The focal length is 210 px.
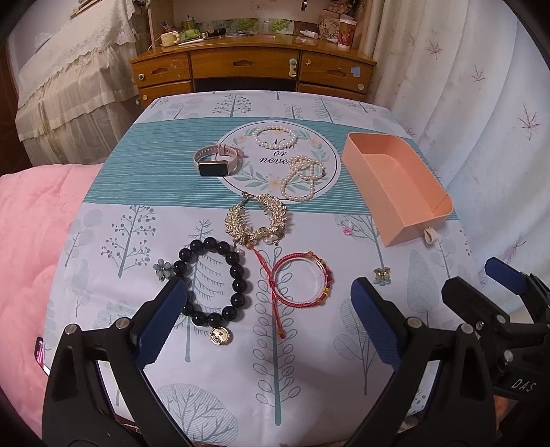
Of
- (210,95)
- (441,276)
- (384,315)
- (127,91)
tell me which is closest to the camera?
(384,315)

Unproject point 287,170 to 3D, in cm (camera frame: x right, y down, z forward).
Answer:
(2.7, -6.8, 30.4)

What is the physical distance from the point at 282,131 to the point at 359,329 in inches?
13.17

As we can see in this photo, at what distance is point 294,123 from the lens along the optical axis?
38.3cm

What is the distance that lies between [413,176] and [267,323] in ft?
1.075

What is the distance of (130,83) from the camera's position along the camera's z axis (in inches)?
31.70

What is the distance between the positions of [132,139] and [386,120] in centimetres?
59.2

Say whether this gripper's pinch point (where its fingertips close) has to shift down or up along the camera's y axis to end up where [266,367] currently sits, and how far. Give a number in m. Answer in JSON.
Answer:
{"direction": "down", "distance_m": 0.106}

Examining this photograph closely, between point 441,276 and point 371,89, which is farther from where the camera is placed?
point 371,89

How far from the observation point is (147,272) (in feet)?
0.677

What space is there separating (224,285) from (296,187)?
160mm

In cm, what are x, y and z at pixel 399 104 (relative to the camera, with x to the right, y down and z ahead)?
(45.9, -39.7, 56.7)

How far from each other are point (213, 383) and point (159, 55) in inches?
45.25

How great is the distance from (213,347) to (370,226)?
233 millimetres

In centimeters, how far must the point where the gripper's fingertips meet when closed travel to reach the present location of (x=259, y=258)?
9.5

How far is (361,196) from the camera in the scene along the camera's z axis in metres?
0.282

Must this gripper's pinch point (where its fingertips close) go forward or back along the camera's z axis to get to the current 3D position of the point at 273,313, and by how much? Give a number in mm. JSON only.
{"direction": "forward", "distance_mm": 62}

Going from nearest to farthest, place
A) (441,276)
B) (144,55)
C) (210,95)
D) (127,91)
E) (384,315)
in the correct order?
(384,315)
(441,276)
(210,95)
(144,55)
(127,91)

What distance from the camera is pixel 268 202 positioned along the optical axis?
0.252 m

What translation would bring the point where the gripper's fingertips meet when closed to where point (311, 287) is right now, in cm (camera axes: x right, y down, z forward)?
(4.4, 4.0, 7.8)

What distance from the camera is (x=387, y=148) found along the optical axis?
1.083ft

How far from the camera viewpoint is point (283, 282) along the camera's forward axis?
0.211m

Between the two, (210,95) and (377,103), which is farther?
(377,103)

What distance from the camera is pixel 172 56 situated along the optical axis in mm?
691

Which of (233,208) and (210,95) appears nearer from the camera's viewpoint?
(233,208)

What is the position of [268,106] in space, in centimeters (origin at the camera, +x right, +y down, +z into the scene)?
(-0.2, -24.4, 42.2)

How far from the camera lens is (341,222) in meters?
0.256
